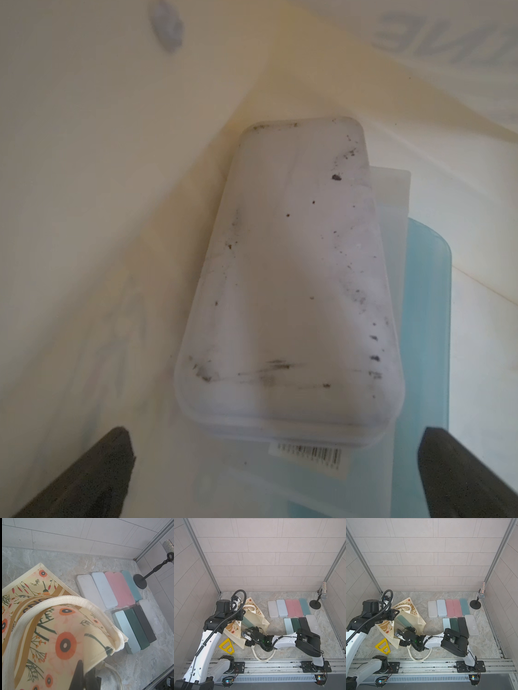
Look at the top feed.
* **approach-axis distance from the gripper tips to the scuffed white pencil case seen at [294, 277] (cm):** 4.2
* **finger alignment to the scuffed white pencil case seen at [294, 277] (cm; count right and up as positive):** +0.6, +2.9
